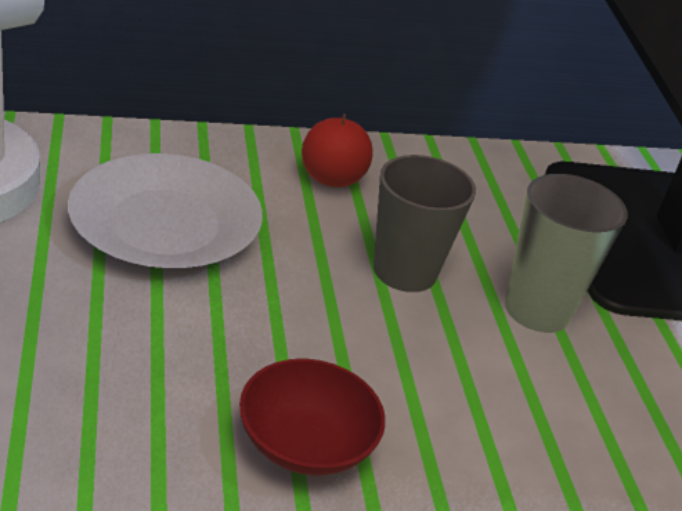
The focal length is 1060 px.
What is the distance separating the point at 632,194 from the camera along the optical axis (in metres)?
1.02

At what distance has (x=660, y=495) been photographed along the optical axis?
73.7 cm

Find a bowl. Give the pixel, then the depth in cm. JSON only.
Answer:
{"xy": [311, 416], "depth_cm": 73.2}

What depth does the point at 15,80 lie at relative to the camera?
4.413ft

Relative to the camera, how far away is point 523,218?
32.09 inches

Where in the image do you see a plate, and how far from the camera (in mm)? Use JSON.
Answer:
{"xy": [165, 210], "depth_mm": 890}

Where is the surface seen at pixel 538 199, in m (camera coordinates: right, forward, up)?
(0.154, 0.837, 0.044)

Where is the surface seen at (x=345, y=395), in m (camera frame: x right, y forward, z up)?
(0.003, 0.737, -0.097)

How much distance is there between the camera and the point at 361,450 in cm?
70.2

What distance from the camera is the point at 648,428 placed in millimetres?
786

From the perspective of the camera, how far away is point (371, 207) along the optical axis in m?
0.95

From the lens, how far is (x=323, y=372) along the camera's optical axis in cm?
74.0

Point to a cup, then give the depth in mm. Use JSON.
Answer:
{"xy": [414, 227], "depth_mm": 815}
